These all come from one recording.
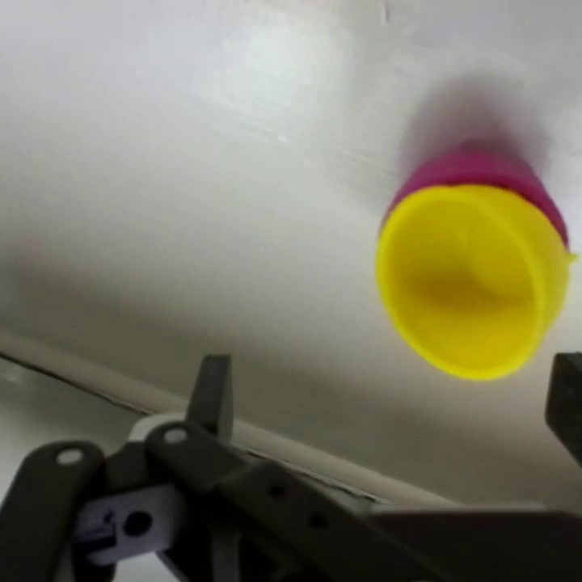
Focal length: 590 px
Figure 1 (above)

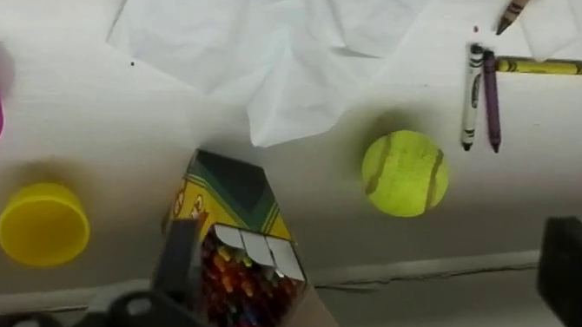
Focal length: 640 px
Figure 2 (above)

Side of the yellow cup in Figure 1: right.
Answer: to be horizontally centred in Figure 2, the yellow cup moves right.
